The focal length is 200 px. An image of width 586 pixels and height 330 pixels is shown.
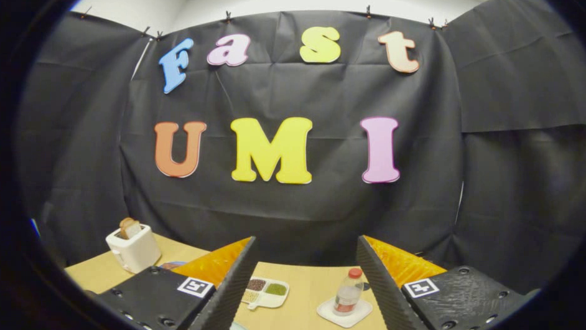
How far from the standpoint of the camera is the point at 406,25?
27.15 inches

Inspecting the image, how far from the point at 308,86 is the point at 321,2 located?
25.83 inches

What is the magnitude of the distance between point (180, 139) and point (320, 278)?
874 millimetres

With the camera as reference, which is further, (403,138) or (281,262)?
(281,262)

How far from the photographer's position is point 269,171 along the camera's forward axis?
0.79 m

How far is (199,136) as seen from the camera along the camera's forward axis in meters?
0.80

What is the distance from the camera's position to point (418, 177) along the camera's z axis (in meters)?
0.74

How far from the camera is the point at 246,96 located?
77.7 centimetres

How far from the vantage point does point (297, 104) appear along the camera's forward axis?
0.76 meters

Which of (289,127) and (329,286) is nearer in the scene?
(329,286)

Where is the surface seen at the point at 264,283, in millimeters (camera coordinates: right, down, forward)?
(-109, 461, 558)

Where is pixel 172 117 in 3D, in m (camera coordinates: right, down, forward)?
(-0.589, -0.244, 0.813)

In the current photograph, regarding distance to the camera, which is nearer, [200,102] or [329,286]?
[329,286]

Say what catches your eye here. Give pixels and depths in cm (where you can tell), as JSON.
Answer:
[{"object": "wooden worktop", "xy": [290, 320]}, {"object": "white toaster", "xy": [134, 247]}, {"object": "white square coaster", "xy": [345, 313]}, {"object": "white divided dish", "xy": [267, 291], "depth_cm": 51.6}]

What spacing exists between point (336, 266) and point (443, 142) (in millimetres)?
810

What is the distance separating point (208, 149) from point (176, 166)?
0.20m

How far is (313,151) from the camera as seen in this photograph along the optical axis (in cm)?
77.2

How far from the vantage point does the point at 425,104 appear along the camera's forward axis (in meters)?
0.71
